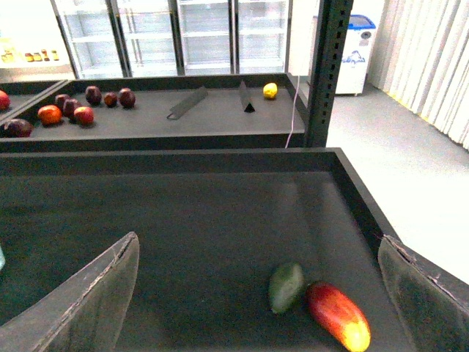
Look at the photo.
Aligning with the dark green oval fruit at (287,280). Lateral correction? Vertical correction? Give it in inches. Round it. Reply in plain English. Answer: The move is 3 inches right and 13 inches down.
Please say distance from gripper finger tip until the elongated red fruit at (333,309). Give it in inches. Round it. Reply in plain English. Answer: 17 inches, roughly.
tcp to the dark green oval fruit at (287,280) along the approach axis, how far
Give it in inches. Round it. Reply in plain English. Answer: About 11 inches.
